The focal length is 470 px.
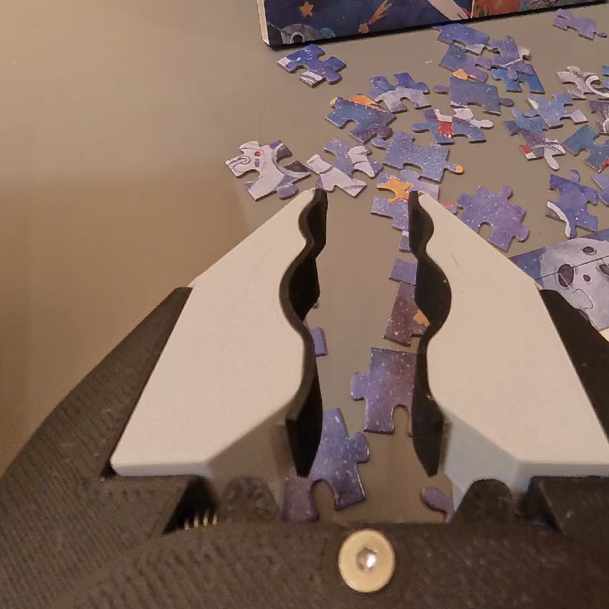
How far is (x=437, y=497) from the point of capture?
0.163m

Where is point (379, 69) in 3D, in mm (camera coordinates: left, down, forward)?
(-46, -145, 265)

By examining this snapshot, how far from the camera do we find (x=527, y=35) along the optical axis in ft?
0.965

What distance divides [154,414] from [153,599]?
0.027 m

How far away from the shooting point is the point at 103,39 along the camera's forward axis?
0.855 feet

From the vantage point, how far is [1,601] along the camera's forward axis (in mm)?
61

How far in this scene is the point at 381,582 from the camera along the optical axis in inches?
2.20

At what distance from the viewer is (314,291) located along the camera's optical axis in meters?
0.106

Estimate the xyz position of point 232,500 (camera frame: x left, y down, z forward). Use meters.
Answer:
(0.008, 0.024, 0.065)

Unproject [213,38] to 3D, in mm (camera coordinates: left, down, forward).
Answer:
(53, -159, 269)

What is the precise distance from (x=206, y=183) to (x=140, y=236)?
0.125 feet

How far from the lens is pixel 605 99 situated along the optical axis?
266 millimetres

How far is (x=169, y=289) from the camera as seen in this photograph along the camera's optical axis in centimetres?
19.4

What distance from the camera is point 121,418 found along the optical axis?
0.077 m
